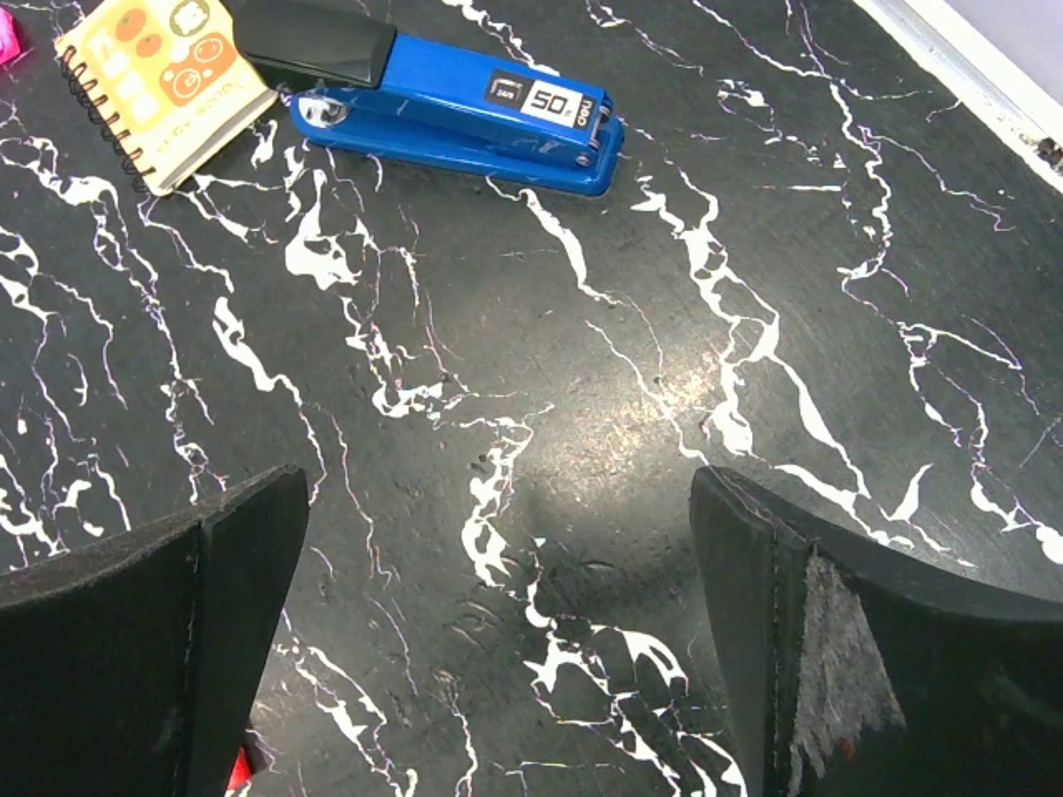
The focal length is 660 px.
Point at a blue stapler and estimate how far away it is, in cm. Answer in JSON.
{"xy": [382, 92], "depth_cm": 23.9}
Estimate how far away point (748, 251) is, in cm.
25.0
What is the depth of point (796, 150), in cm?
25.0
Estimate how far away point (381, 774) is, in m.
0.26
